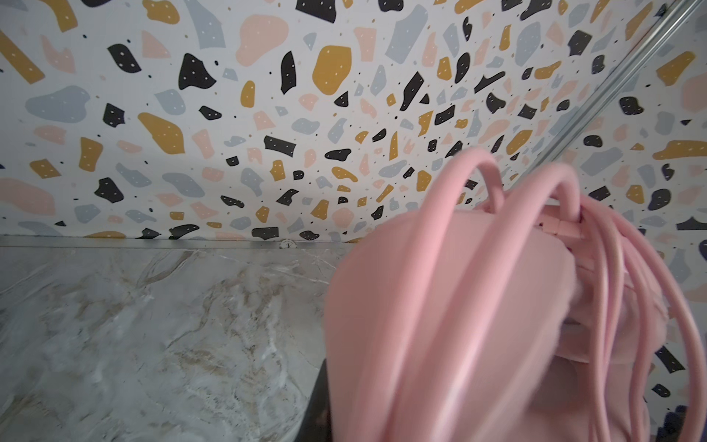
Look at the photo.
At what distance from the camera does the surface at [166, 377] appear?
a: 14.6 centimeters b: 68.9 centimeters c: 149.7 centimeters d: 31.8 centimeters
d

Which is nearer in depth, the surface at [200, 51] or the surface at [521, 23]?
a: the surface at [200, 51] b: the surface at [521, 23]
a

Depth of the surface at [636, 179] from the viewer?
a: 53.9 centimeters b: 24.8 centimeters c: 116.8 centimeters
a

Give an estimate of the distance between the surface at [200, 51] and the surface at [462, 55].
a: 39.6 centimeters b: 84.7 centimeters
a

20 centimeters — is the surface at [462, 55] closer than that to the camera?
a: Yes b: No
b

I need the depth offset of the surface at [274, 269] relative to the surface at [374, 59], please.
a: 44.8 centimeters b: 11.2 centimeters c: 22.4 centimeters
b

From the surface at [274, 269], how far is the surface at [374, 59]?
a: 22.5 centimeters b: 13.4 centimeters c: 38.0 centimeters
c

